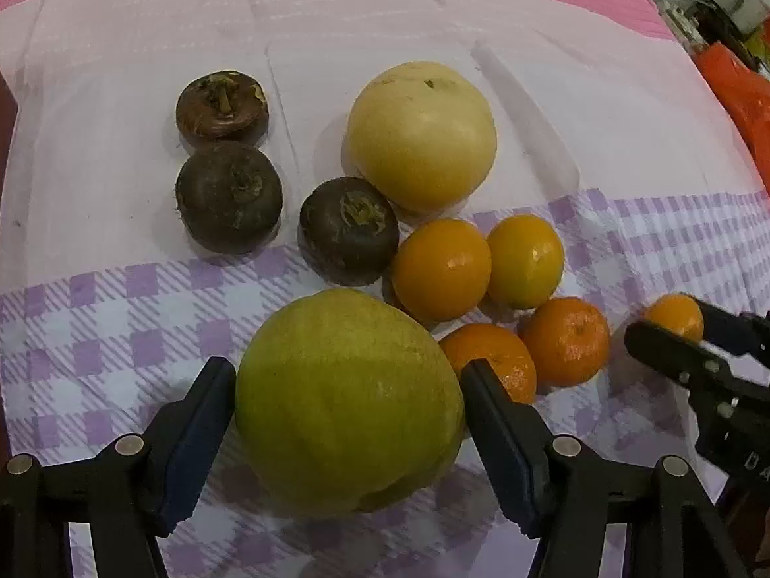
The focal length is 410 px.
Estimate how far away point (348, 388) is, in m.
0.08
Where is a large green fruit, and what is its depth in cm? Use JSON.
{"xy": [345, 405], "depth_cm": 8.2}
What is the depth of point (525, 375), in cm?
12.2
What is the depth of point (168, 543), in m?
0.10
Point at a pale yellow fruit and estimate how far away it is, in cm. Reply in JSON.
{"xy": [421, 138], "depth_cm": 14.0}
